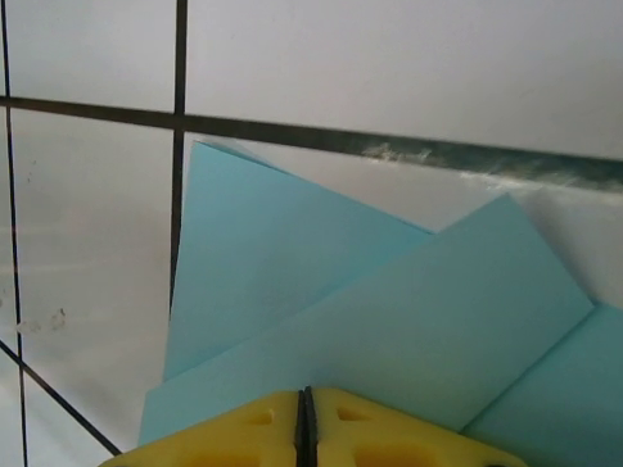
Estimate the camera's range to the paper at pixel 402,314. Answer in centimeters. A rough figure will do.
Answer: 8
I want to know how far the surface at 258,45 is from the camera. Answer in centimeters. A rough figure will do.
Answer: 9
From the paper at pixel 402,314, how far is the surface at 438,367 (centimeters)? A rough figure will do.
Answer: 1
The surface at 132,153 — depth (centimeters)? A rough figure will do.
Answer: 13
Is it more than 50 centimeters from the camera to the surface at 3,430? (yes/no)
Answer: no
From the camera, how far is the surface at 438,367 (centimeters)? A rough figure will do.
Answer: 8
